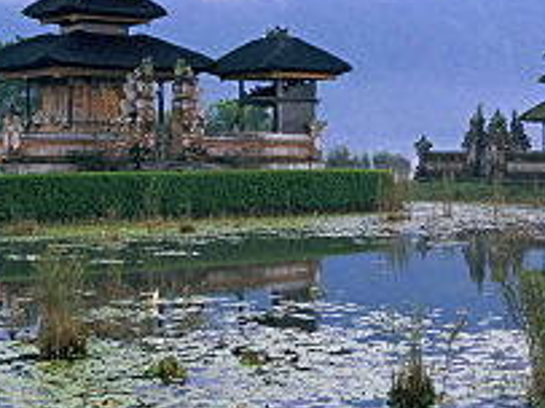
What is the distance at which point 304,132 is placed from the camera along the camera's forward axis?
112ft

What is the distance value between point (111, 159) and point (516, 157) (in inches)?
509

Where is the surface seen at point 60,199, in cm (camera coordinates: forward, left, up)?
(2423, 364, 11)

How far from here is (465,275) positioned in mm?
15087

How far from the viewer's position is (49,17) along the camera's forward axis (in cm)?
3348

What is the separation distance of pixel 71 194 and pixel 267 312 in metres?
13.2

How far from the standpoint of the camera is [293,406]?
24.1 feet

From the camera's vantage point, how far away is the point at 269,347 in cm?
957

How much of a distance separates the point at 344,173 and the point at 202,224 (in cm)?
539

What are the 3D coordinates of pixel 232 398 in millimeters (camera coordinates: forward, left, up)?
(7613, 180, -1141)

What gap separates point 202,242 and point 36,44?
51.3 feet

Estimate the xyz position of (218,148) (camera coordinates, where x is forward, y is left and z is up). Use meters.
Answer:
(30.35, 1.07, 1.32)

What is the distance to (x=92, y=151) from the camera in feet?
96.5

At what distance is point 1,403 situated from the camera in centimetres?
770

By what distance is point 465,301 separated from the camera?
489 inches

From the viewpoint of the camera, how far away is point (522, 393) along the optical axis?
7493mm

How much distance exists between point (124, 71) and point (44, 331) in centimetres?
2349
